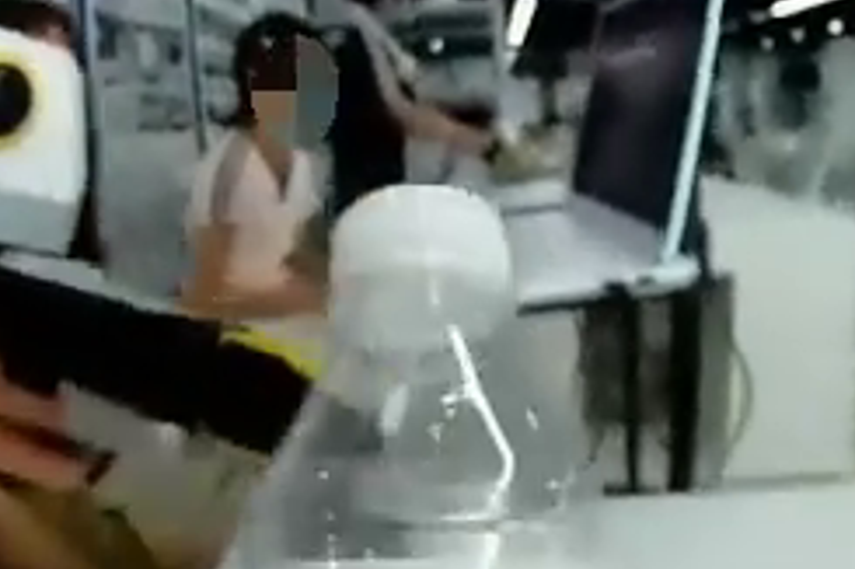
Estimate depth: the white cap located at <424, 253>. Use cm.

Roughly 12.0cm

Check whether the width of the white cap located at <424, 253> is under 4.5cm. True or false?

True

